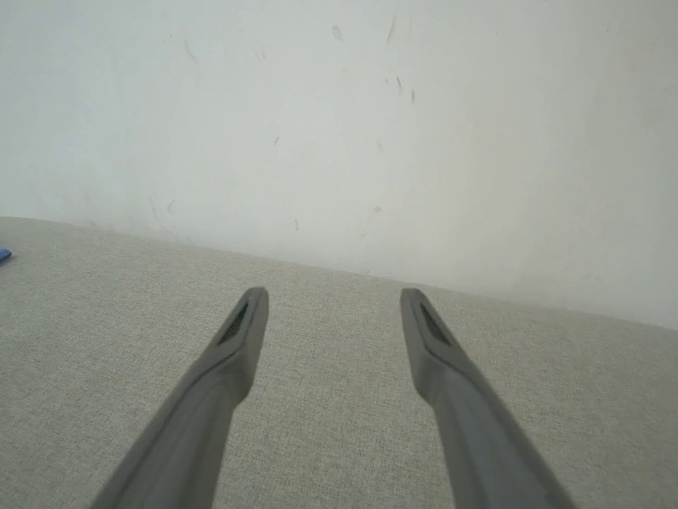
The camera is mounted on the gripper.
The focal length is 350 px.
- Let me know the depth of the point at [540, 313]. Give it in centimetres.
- 38.6 centimetres, roughly.
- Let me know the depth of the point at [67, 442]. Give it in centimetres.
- 20.7 centimetres, roughly.
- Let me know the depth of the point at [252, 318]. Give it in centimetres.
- 9.5 centimetres, roughly.
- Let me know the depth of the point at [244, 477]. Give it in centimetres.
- 19.9 centimetres, roughly.
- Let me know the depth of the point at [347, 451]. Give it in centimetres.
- 21.8 centimetres, roughly.
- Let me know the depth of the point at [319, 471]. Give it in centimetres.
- 20.6 centimetres, roughly.
